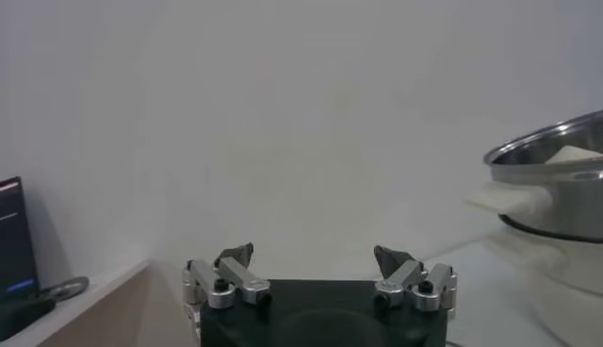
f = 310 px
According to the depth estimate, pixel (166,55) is 63.6 cm from the camera.
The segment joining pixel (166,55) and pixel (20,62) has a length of 30.6 cm.
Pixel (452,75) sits 63.9 cm from the camera.
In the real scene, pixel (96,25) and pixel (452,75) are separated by 74.3 cm, point to point.
